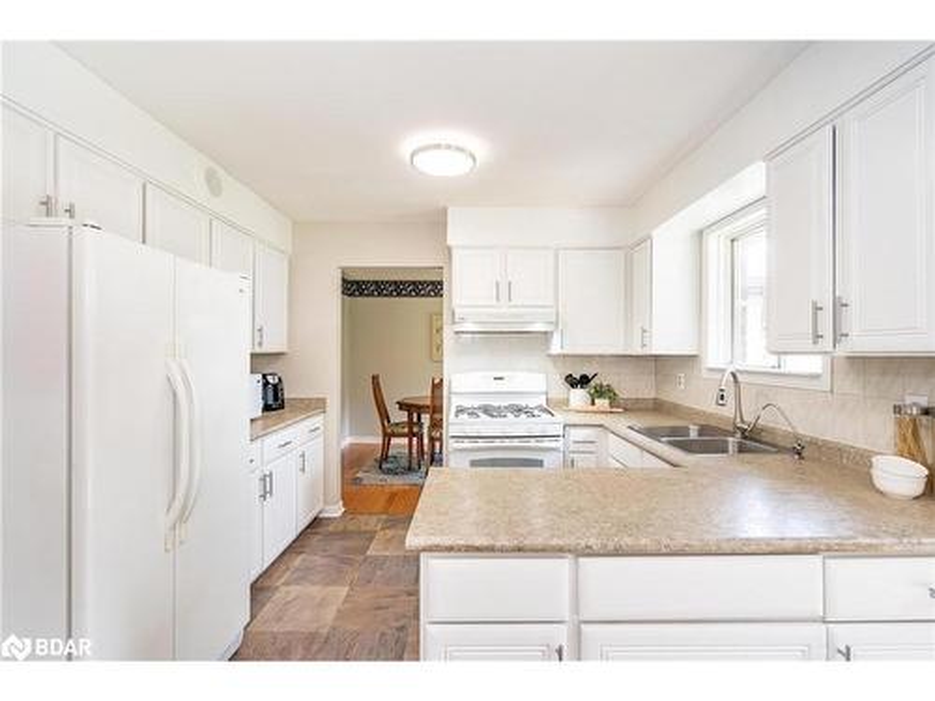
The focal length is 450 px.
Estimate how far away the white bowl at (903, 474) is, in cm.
133.7
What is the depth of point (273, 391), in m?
3.39
